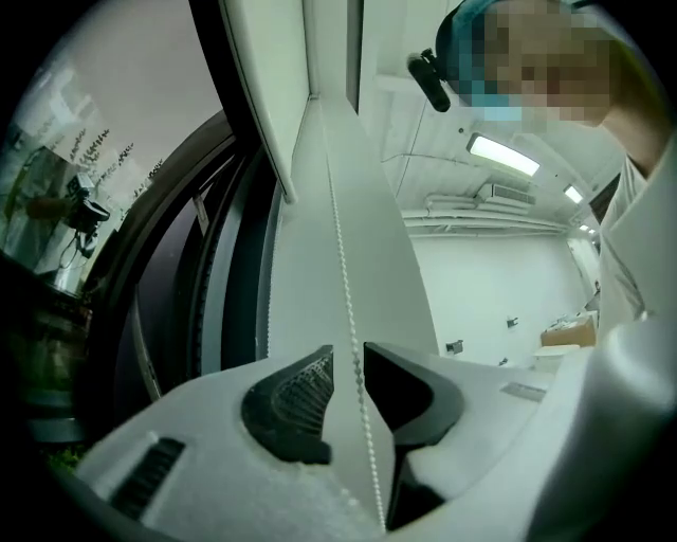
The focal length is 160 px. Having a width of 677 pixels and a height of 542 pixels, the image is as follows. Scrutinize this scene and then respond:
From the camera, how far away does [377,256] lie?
0.23 meters

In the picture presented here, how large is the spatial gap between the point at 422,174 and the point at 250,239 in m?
1.81

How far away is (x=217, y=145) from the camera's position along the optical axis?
245 mm

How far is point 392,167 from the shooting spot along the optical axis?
134.0 cm

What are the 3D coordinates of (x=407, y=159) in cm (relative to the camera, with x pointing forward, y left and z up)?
(125.0, -62.2, 103.6)

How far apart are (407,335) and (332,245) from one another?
164 mm

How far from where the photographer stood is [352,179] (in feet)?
0.97

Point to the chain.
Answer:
(342, 265)

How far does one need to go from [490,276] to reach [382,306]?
8.159 feet

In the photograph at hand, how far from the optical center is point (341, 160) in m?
0.32

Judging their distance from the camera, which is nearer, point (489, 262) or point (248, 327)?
point (248, 327)

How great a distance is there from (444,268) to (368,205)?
6.418ft

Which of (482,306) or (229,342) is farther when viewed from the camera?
(482,306)

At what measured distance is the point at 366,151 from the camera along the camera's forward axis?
33.8 cm

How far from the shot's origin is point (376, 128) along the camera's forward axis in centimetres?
98.6

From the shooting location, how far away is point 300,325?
0.639 feet

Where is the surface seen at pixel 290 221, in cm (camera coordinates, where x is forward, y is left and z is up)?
(25.4, 8.5, 8.1)

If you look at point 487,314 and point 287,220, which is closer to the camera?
point 287,220
